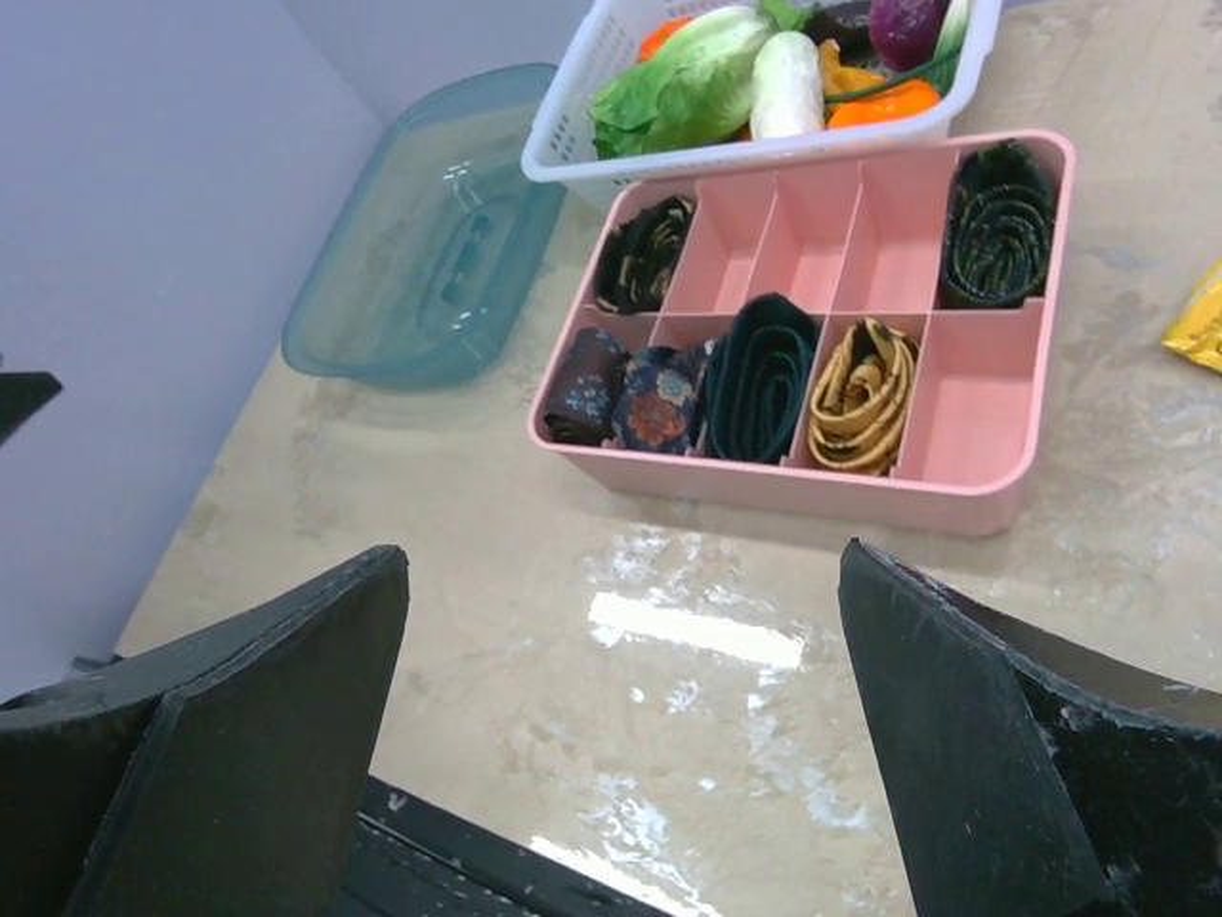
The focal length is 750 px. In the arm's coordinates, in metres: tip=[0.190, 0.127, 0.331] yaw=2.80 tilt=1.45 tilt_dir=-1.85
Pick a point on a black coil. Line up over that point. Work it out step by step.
Black coil: at (999, 220)
Where the gripper would land: (894, 791)
Error right in the picture ≈ 0.127 m
Error up in the picture ≈ 0.289 m
Picture right, in the arm's axes = (cos(yaw), sin(yaw)) = (cos(2.80), sin(2.80)) = (-0.942, 0.335)
Picture up, in the arm's axes = (-sin(yaw), cos(yaw)) = (-0.335, -0.942)
Move = error right × picture right + error up × picture up = 0.127 × (-0.942, 0.335) + 0.289 × (-0.335, -0.942) = (-0.216, -0.230) m
New position = tip + move = (0.190, 0.127) + (-0.216, -0.230) = (-0.026, -0.103) m
Length of the move = √((-0.216)² + (-0.230)²) = 0.316 m
Lined up before the move (within 0.02 m)? 0.316 ≥ 0.02, so no
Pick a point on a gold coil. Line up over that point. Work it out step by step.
Gold coil: at (860, 396)
Where the gripper would land: (894, 791)
Error right in the picture ≈ 0.030 m (as if seen from straight overhead; perspective puts the point's pixel left of the landing spot)
Error up in the picture ≈ 0.200 m
Picture right, in the arm's axes = (cos(yaw), sin(yaw)) = (cos(2.80), sin(2.80)) = (-0.942, 0.335)
Picture up, in the arm's axes = (-sin(yaw), cos(yaw)) = (-0.335, -0.942)
Move = error right × picture right + error up × picture up = 0.030 × (-0.942, 0.335) + 0.200 × (-0.335, -0.942) = (-0.095, -0.178) m
New position = tip + move = (0.190, 0.127) + (-0.095, -0.178) = (0.095, -0.051) m
Length of the move = √((-0.095)² + (-0.178)²) = 0.202 m
Lined up before the move (within 0.02 m)? 0.202 ≥ 0.02, so no
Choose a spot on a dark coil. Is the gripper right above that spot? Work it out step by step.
Dark coil: at (764, 377)
Where the gripper would land: (894, 791)
Error right in the picture ≈ -0.024 m
Error up in the picture ≈ 0.232 m
Picture right, in the arm's axes = (cos(yaw), sin(yaw)) = (cos(2.80), sin(2.80)) = (-0.942, 0.335)
Picture up, in the arm's axes = (-sin(yaw), cos(yaw)) = (-0.335, -0.942)
Move = error right × picture right + error up × picture up = -0.024 × (-0.942, 0.335) + 0.232 × (-0.335, -0.942) = (-0.055, -0.227) m
New position = tip + move = (0.190, 0.127) + (-0.055, -0.227) = (0.135, -0.100) m
Length of the move = √((-0.055)² + (-0.227)²) = 0.234 m
Lined up (within 0.02 m)? 0.234 ≥ 0.02, so no
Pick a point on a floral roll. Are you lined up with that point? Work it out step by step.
Floral roll: at (659, 398)
Where the gripper would land: (894, 791)
Error right in the picture ≈ -0.087 m
Error up in the picture ≈ 0.225 m
Picture right, in the arm's axes = (cos(yaw), sin(yaw)) = (cos(2.80), sin(2.80)) = (-0.942, 0.335)
Picture up, in the arm's axes = (-sin(yaw), cos(yaw)) = (-0.335, -0.942)
Move = error right × picture right + error up × picture up = -0.087 × (-0.942, 0.335) + 0.225 × (-0.335, -0.942) = (0.007, -0.241) m
New position = tip + move = (0.190, 0.127) + (0.007, -0.241) = (0.197, -0.114) m
Length of the move = √(0.007² + (-0.241)²) = 0.241 m
Lined up (within 0.02 m)? 0.241 ≥ 0.02, so no
